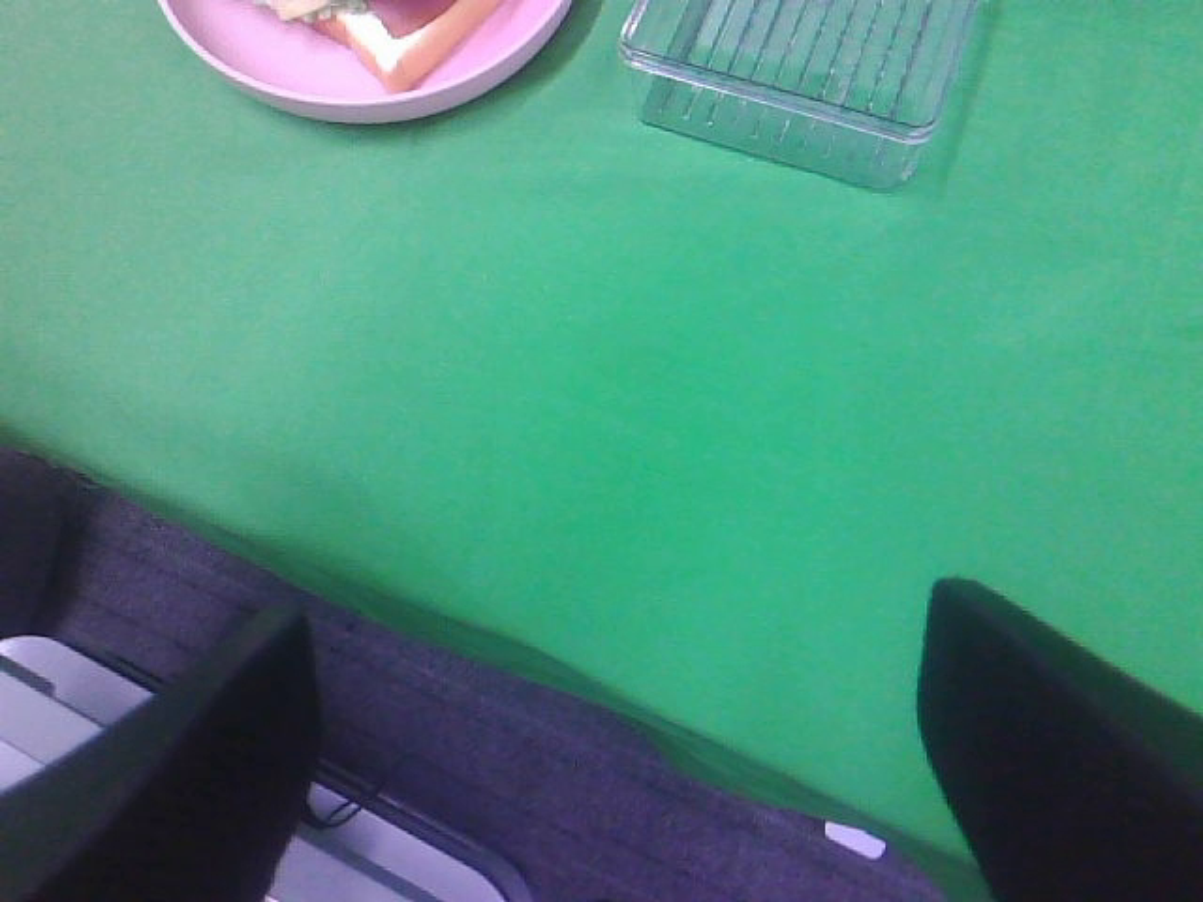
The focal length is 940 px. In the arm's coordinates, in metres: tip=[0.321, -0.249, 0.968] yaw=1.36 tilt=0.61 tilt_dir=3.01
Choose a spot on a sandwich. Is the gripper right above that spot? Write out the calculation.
Sandwich: pixel (401, 36)
Where the gripper would land: (622, 657)
Offset right in the image ≈ -0.097 m
Offset up in the image ≈ 0.268 m
Image right, in the arm's axes = (cos(yaw), sin(yaw)) = (cos(1.36), sin(1.36)) = (0.209, 0.978)
Image up, in the arm's axes = (-sin(yaw), cos(yaw)) = (-0.978, 0.209)
Move = offset right × image right + offset up × image up = -0.097 × (0.209, 0.978) + 0.268 × (-0.978, 0.209) = (-0.282, -0.039) m
Goal = tip + move = (0.321, -0.249) + (-0.282, -0.039) = (0.039, -0.288) m
Distance to move = √((-0.282)² + (-0.039)²) = 0.285 m
Lined up (within 0.02 m)? 0.285 ≥ 0.02, so no
